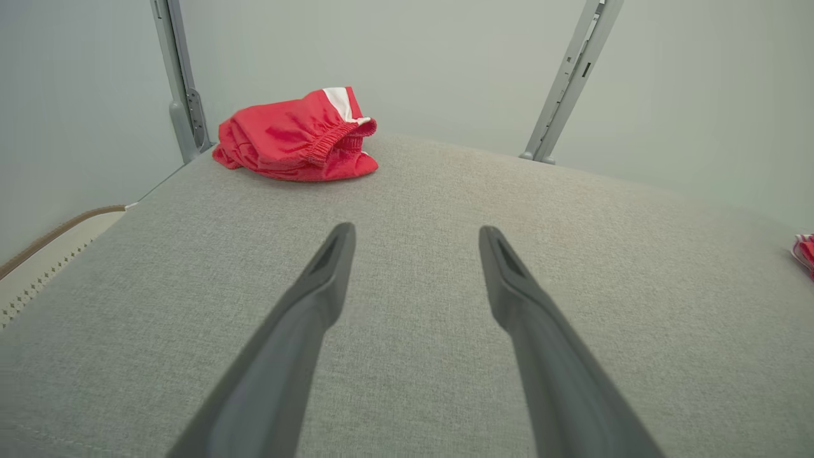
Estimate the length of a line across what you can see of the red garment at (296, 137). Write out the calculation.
Physical size ≈ 19.0 cm
Edges: (218, 145), (375, 129)
Apparent size = √((375 − 218)² + (145 − 129)²) = 158 px
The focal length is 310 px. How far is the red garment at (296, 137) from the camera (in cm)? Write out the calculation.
Distance from the camera = focal length × physical size ÷ apparent size = 310 × 19.0 ÷ 158 = 37.3 cm
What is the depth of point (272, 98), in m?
0.864
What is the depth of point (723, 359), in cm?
26.5
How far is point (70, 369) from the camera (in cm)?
19.2
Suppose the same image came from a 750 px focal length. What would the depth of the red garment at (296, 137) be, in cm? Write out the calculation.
Distance from the camera = focal length × physical size ÷ apparent size = 750 × 19.0 ÷ 158 = 90.2 cm
